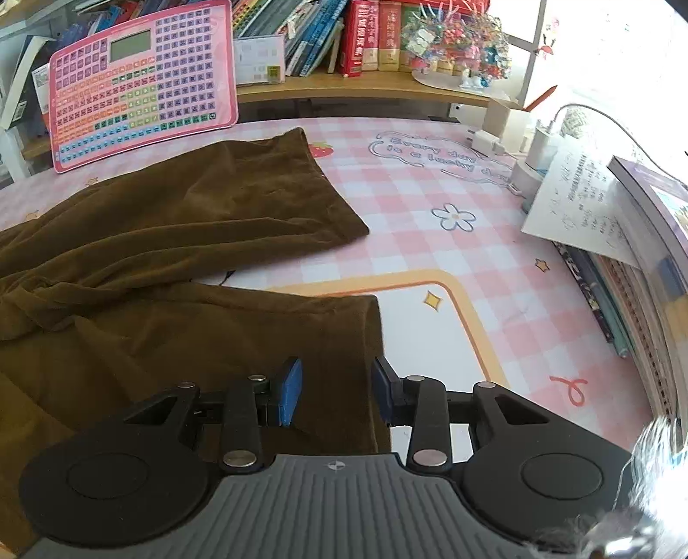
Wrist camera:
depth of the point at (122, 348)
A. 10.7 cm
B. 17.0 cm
B. 17.0 cm

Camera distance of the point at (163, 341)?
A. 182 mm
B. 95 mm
A. 182 mm

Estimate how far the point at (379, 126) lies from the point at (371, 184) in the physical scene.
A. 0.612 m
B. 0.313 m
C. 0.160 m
C. 0.160 m

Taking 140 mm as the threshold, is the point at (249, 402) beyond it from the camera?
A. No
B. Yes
A. No

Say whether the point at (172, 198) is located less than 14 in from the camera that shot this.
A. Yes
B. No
A. Yes

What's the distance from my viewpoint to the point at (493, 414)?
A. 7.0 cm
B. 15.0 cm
A. 7.0 cm

